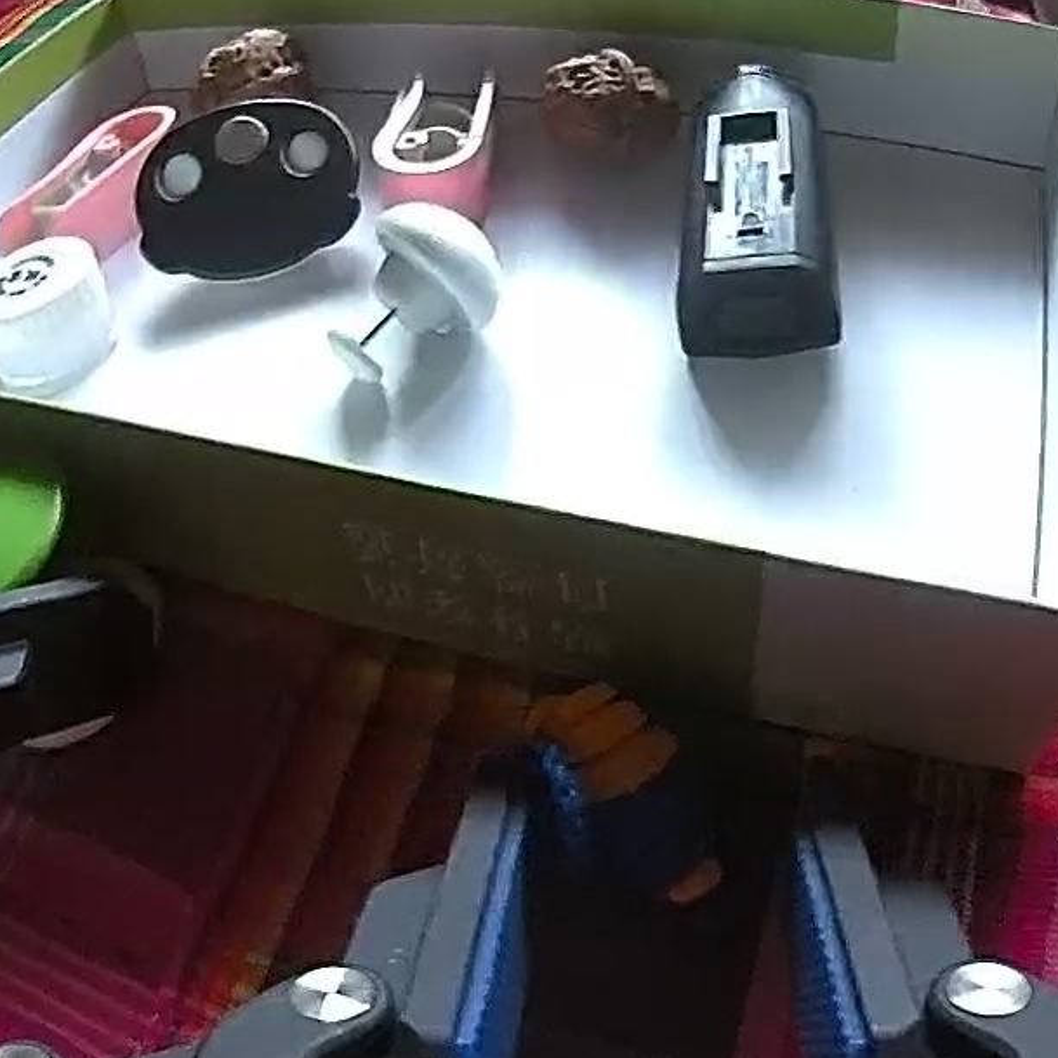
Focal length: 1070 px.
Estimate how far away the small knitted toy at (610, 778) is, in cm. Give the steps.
Actual size ≈ 2.4 cm
Edges: (591, 686), (634, 890)
Apparent size = √((634 − 591)² + (890 − 686)²) = 208 px
Distance = focal length × actual size ÷ apparent size = 1070 × 2.4 ÷ 208 = 12.3 cm
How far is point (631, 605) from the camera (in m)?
0.124
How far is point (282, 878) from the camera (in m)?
0.124
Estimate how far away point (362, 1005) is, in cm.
7.6
